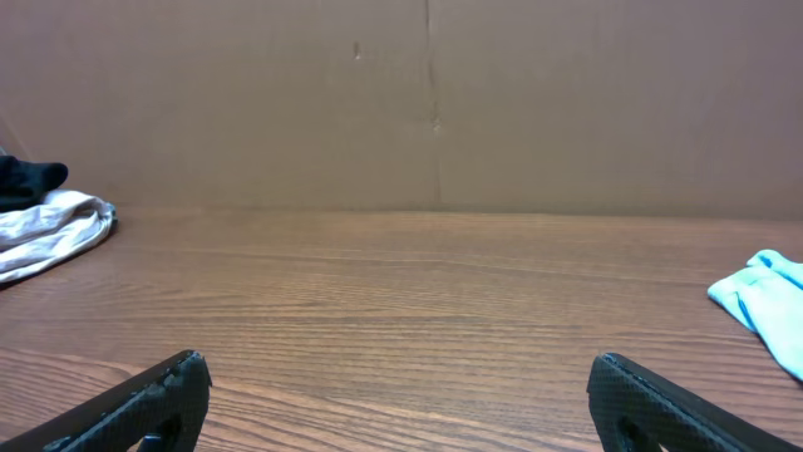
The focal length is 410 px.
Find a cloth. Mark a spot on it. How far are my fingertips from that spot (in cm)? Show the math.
Where the fingertips would meet: at (396, 373), depth ≈ 9.5 cm
Cloth: at (48, 231), depth ≈ 59.0 cm
Ahead = object depth − fingertip depth = 59.0 − 9.5 = 49.5 cm
Right of the fingertips ≈ -51.2 cm
Down from the fingertips ≈ -2.4 cm
Total distance = √(ahead² + right² + down²) = √(49.5² + (-51.2)² + (-2.4)²) = 71.3 cm
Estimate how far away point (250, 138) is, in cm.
66.3
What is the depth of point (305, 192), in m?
0.689
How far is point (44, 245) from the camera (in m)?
0.579
